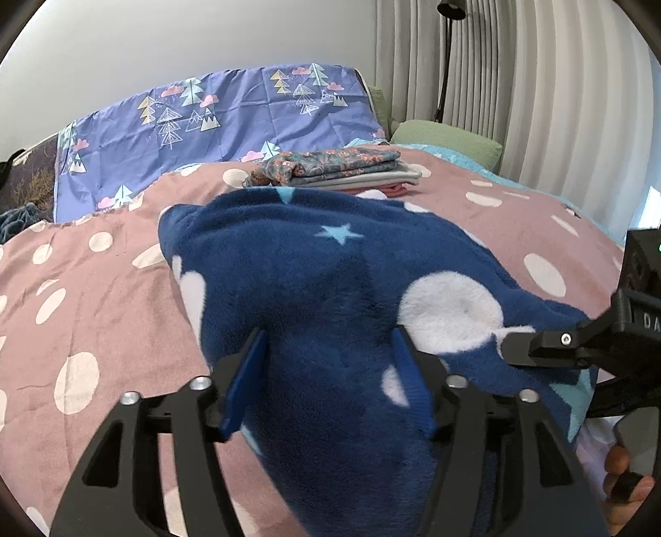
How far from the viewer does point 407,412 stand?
8.4cm

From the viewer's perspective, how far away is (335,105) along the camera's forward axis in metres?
1.022

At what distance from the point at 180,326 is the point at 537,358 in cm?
25.3

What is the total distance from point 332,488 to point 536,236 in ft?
1.058

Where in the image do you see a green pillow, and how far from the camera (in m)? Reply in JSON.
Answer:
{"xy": [447, 140], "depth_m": 0.921}

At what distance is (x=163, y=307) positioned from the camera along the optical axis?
0.212m

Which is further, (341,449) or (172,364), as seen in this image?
(172,364)

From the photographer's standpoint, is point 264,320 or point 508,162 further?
point 508,162

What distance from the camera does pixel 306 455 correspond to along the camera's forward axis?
8.2 cm

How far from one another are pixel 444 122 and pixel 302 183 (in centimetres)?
113.9

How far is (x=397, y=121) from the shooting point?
1338 millimetres

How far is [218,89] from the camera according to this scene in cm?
80.5

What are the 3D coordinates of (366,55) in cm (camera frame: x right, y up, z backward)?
(21.9, 130.6, -118.6)

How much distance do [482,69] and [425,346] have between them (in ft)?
4.205

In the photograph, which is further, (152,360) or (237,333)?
(152,360)

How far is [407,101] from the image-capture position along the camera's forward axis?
4.038ft

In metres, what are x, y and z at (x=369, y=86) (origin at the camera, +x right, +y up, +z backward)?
(0.217, 1.000, -1.166)

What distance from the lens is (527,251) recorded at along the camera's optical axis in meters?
0.219
